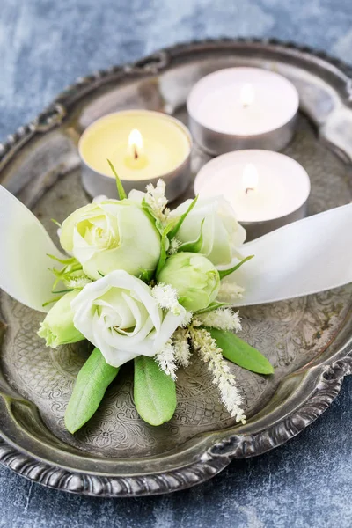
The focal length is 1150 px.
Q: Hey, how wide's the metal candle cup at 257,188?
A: 1.6 inches.
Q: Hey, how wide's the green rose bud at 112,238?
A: 1.1 inches.
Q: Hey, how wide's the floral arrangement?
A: 2.8 inches.
